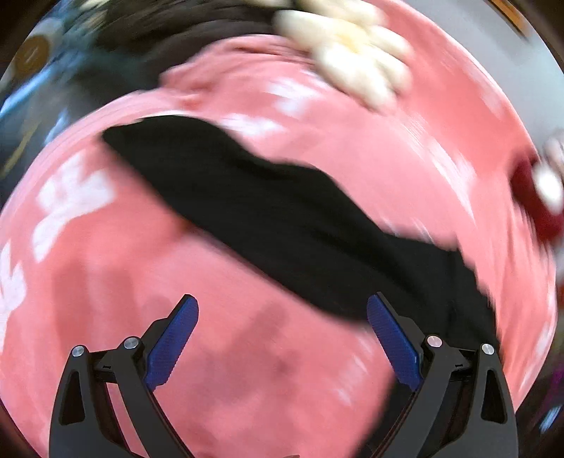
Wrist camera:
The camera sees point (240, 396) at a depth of 11 centimeters.
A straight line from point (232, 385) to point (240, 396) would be 1 centimeter long.
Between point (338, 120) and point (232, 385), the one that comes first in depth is point (232, 385).
